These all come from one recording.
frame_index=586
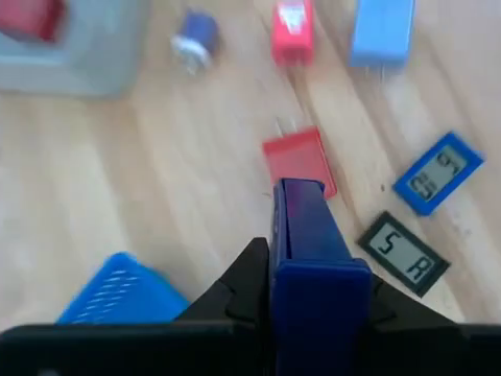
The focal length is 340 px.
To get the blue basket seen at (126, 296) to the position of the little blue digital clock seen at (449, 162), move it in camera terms 26.1 cm to the right, 11.2 cm up and 2.6 cm back.
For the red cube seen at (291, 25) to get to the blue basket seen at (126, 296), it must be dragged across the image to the left.
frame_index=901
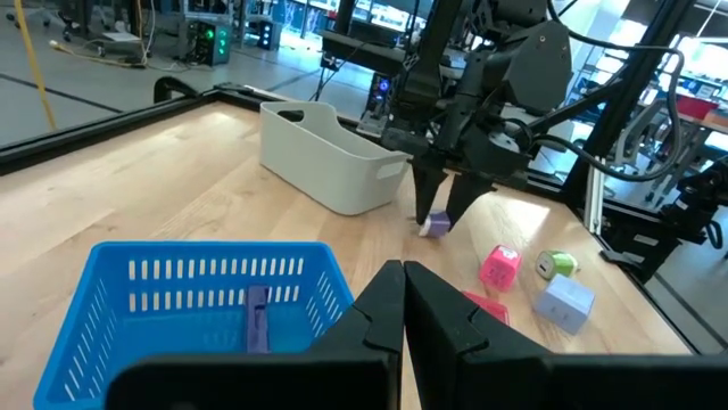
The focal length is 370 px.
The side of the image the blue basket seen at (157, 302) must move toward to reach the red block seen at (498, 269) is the right.
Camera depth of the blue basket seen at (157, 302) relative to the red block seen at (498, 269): closer.
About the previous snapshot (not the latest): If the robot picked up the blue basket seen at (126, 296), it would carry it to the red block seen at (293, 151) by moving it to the right in the frame.
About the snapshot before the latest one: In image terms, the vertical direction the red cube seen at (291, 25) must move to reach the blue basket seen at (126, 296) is down.
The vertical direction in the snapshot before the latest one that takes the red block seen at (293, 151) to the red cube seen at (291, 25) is up.
